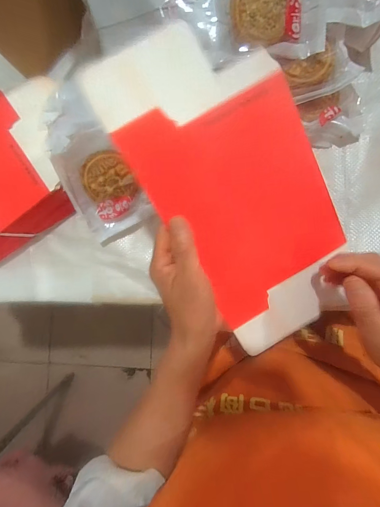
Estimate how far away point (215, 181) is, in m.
0.23
